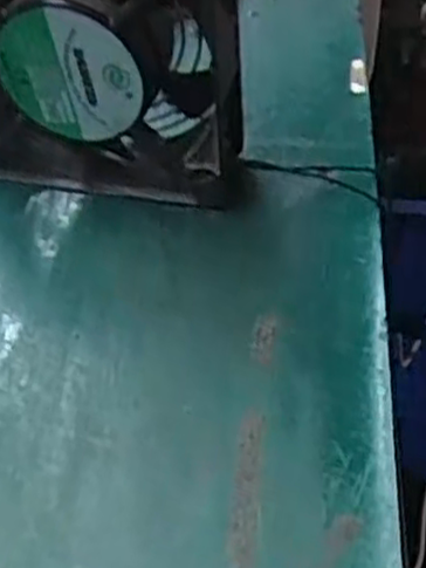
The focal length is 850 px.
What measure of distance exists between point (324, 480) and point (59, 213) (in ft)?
0.550

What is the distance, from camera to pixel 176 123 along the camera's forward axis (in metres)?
0.390

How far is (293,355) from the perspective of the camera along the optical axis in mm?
314

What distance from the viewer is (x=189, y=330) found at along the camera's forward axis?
330 mm

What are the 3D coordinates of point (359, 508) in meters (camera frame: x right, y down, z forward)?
(0.047, 0.073, 0.273)

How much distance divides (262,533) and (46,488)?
2.90 inches

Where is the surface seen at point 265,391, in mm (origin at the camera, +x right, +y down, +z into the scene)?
(19, 39, 304)

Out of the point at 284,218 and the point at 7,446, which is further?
the point at 284,218

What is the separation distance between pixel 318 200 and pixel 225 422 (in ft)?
0.378

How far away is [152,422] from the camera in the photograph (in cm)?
29.9

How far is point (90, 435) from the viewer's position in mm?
295

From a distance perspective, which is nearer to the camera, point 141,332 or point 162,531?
point 162,531

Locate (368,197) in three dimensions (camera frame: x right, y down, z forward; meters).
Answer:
(0.066, -0.037, 0.365)

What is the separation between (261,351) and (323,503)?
0.065 metres

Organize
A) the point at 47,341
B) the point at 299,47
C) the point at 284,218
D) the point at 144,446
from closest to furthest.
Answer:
the point at 144,446 < the point at 47,341 < the point at 284,218 < the point at 299,47

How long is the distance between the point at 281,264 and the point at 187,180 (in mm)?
54

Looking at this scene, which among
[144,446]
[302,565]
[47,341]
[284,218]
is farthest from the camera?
[284,218]

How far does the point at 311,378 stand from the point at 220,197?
9.6 centimetres

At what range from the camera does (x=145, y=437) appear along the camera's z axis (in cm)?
29.5

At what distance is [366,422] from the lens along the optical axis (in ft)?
0.959

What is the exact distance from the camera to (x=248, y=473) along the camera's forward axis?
283 millimetres

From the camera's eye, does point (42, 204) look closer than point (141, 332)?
No

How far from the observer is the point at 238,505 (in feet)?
0.903
